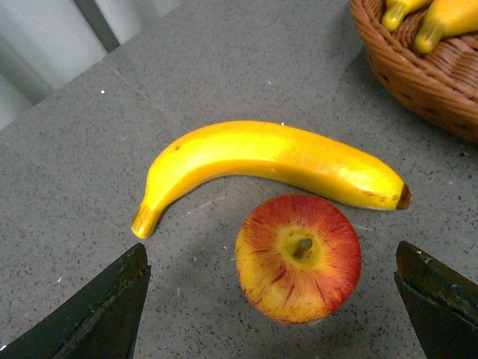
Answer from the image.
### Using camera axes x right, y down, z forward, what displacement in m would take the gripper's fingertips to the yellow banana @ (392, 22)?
(0.118, -0.154, 0.142)

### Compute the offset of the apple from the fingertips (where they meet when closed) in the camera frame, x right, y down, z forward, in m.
(0.022, 0.014, 0.048)

